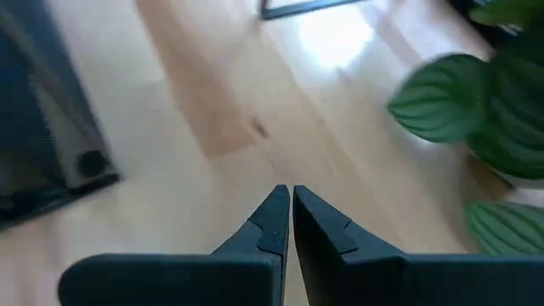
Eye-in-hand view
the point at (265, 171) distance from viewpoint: 7.2 inches.
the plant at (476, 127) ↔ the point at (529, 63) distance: 1.6 inches.
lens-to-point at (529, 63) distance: 5.7 inches.
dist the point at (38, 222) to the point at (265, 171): 5.0 inches.
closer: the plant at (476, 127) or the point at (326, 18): The plant at (476, 127).
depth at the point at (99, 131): 6.8 inches.
